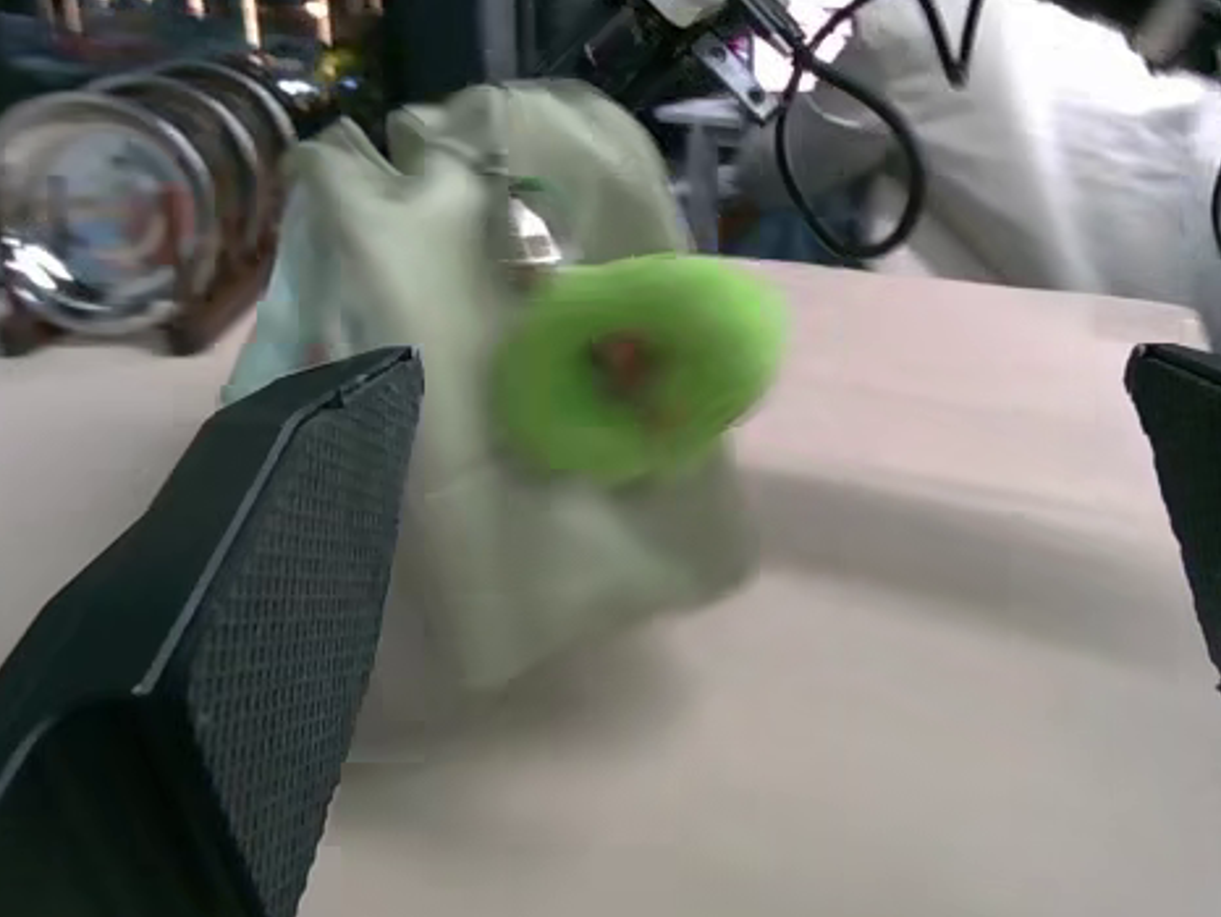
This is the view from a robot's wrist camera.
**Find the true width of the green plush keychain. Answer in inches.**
Approx. 3.0 in

